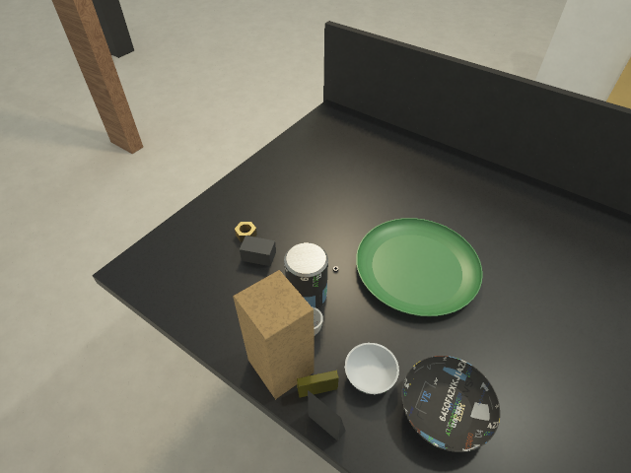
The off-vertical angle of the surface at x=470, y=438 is 53°.
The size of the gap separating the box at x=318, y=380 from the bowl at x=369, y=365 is 1.4 cm.
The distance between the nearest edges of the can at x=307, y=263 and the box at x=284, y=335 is 5.5 cm.
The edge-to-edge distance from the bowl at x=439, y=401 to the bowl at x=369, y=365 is 1.1 cm.
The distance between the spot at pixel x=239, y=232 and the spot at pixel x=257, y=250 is 7.8 cm.
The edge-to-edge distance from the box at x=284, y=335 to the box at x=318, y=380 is 0.8 cm.
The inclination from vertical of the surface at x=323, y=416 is 0°.
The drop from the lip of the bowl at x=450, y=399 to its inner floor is 3.4 cm.
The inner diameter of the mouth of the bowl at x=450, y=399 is 13.9 cm.
